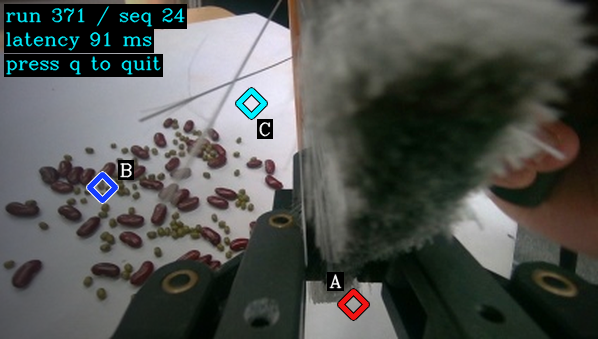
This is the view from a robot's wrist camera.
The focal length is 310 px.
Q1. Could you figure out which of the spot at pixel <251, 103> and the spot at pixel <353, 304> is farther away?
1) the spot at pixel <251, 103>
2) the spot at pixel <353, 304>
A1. 1

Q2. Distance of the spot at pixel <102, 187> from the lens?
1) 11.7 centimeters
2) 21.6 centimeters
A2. 2

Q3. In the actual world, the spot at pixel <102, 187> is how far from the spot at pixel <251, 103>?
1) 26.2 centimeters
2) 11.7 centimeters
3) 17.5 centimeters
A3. 3

